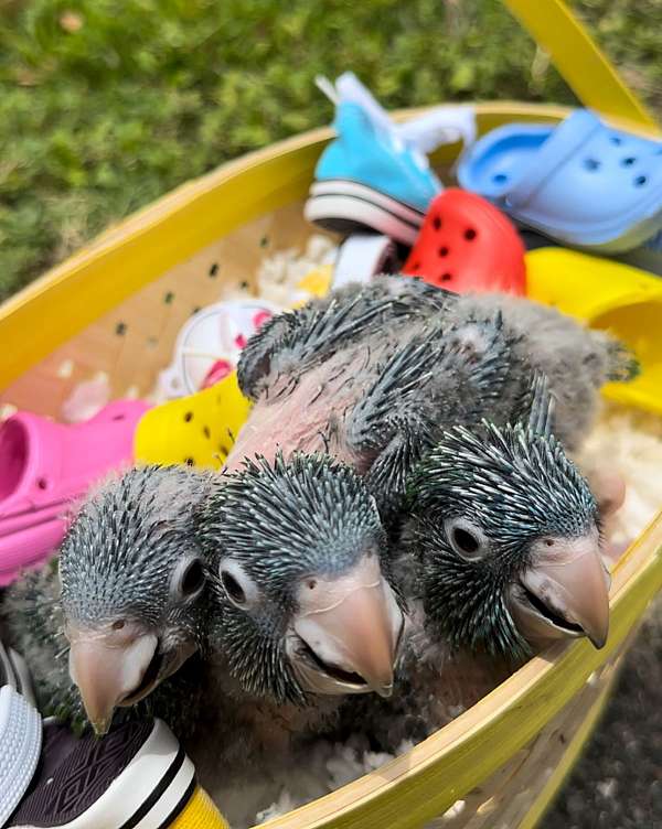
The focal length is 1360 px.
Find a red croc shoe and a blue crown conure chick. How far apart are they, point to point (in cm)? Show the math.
Red croc shoe: pixel (468, 247), depth ≈ 30.7 cm
Blue crown conure chick: pixel (414, 379), depth ≈ 24.3 cm
Offset across the image ≈ 3.6 cm
Depth offset = 30.7 − 24.3 = 6.4 cm
Distance = √(offset across the image² + depth offset²) = √(3.6² + 6.4²) = 7.3 cm
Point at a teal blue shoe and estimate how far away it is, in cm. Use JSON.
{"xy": [377, 165], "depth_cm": 33.3}
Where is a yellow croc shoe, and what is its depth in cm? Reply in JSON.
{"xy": [193, 427], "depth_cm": 28.5}
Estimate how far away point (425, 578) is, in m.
0.233
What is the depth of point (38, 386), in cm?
31.8
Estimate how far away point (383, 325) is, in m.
0.258
